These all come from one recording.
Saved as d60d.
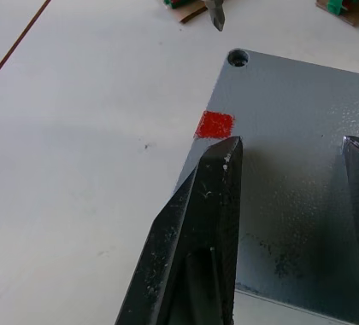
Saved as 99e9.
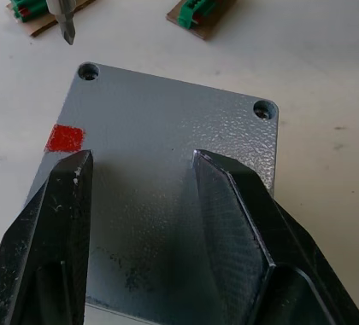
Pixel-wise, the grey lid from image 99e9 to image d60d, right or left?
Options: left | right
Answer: right
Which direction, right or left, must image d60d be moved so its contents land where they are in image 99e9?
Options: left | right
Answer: left
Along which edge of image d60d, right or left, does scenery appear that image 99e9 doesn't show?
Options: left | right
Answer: left
